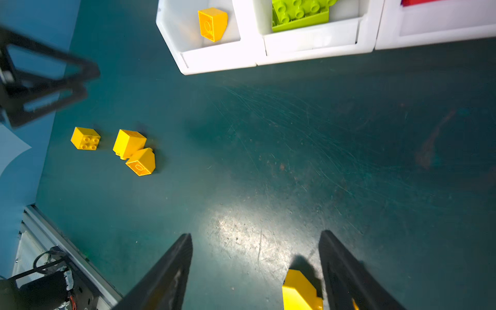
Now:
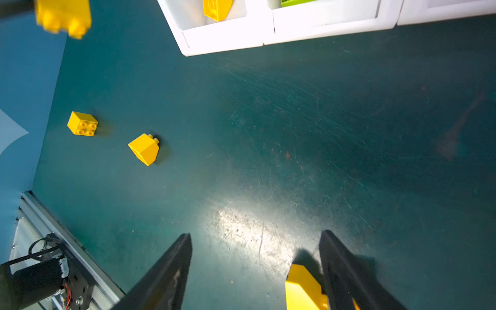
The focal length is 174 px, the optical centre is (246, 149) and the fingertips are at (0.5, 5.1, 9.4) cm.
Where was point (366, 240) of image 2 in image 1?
[356, 245]
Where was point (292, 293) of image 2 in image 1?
[289, 297]
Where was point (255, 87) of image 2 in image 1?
[250, 103]
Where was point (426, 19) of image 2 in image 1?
[400, 45]
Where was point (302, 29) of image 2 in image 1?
[291, 52]
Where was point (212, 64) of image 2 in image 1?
[210, 82]
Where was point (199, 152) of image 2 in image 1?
[198, 164]
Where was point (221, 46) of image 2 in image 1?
[218, 66]
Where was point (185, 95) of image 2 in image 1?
[185, 111]
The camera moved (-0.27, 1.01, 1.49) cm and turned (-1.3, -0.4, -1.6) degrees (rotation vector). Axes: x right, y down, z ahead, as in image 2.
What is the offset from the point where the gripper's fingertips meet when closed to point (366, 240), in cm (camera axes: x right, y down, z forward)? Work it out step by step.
Match in image 1: (356, 245)
Lens distortion: small
With the camera's turn undone = (356, 245) rotated by (1.3, 0.4, 1.6) degrees = (354, 243)
Parallax in x = 354 - 366 = -12 px
Pixels from centre = 354 - 246 = 108 px
Depth = (focal length * move right - pixels from centre * move ahead) / parallax = (174 * (-0.27) - 108 * 1.49) / (-12) = (-46.98 - 160.92) / (-12) = -207.9 / (-12) = 17.3 cm
Right of the camera ≈ 12.0 cm
Down from the camera ≈ 8.5 cm
From the fingertips = (right, down, depth) - fingertips = (12.0, 8.5, 17.3) - (0.5, 5.1, 9.4) = (11.5, 3.4, 7.9) cm
Between the fingers? no
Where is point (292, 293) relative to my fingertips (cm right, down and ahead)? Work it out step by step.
Match in image 1: (289, 297)
Lens distortion: small
With the camera's turn undone = (289, 297) rotated by (1.3, 0.4, 1.6) degrees = (285, 292)
Parallax in x = 285 - 292 = -7 px, too small to triangulate
Estimated depth ≈ 15.9 cm
Right of the camera ≈ 4.1 cm
Down from the camera ≈ 12.4 cm
From the fingertips = (right, down, depth) - fingertips = (4.1, 12.4, 15.9) - (0.5, 5.1, 9.4) = (3.6, 7.3, 6.5) cm
Between the fingers? no
